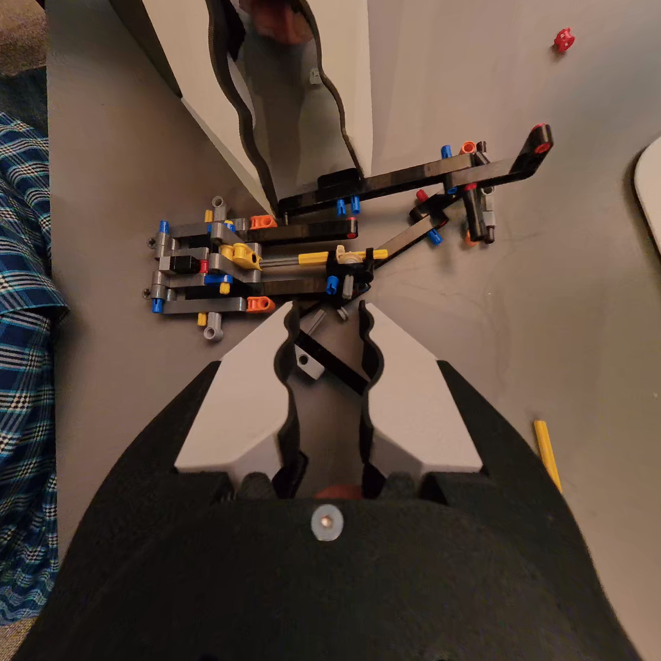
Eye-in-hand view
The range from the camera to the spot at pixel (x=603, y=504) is 0.131m.
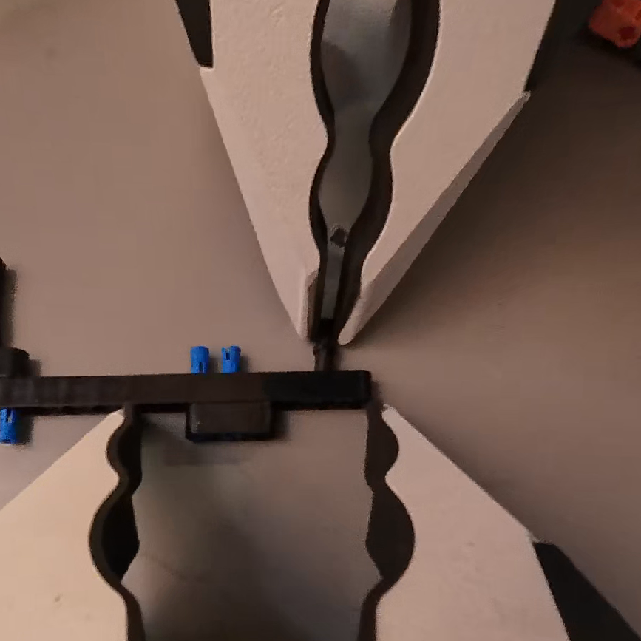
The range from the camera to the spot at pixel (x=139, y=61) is 0.199m.
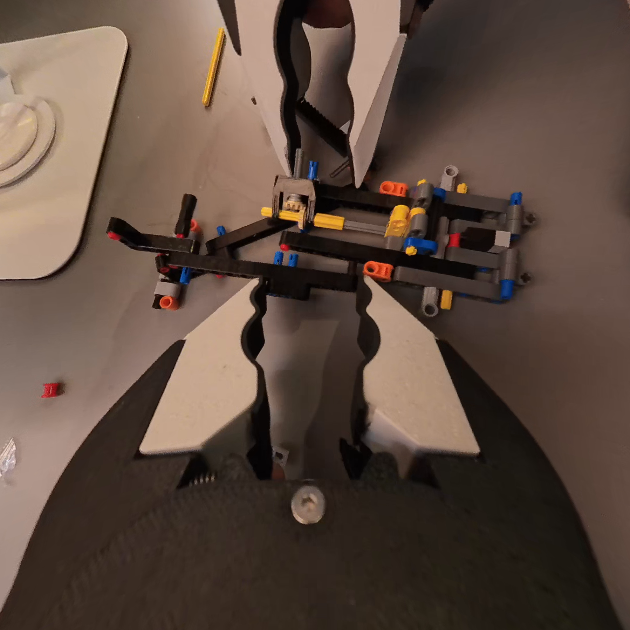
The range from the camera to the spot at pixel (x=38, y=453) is 0.163m.
